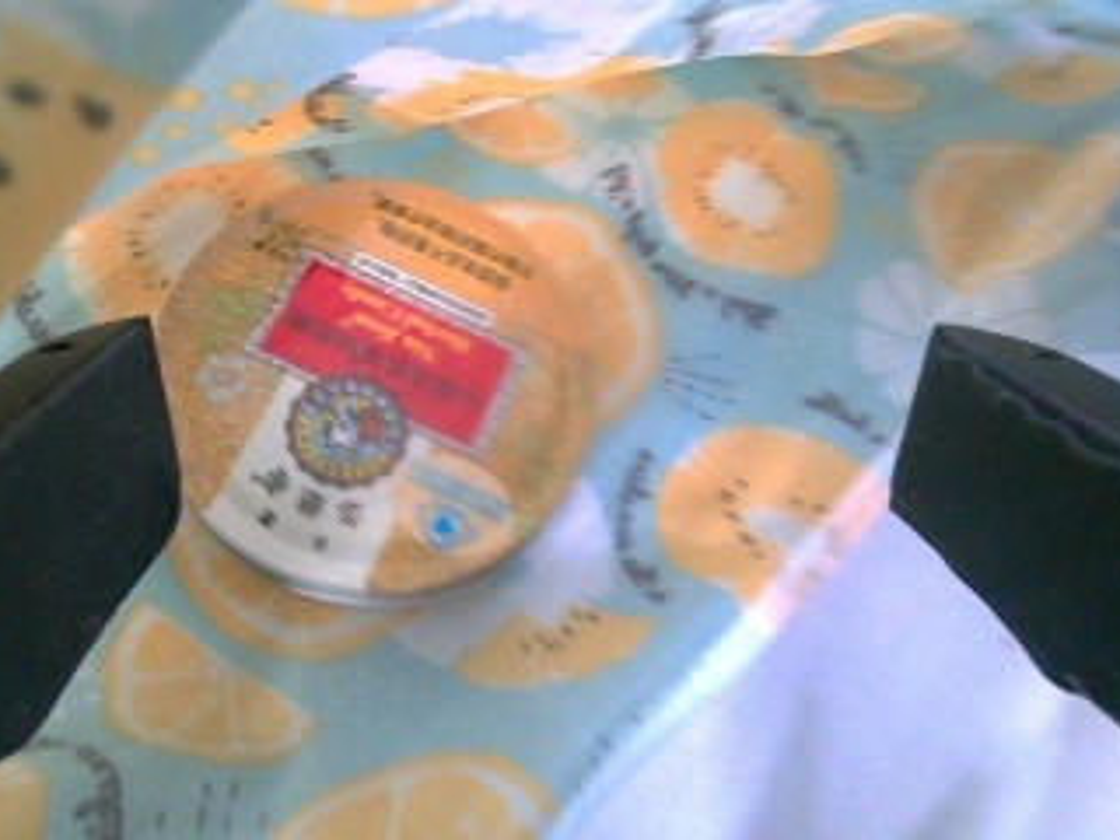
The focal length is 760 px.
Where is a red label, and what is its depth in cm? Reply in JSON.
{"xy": [351, 330], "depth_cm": 12.1}
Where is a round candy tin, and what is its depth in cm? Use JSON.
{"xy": [376, 369], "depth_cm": 11.9}
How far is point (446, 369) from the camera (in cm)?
12.2
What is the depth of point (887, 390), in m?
0.161
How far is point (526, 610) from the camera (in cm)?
13.0
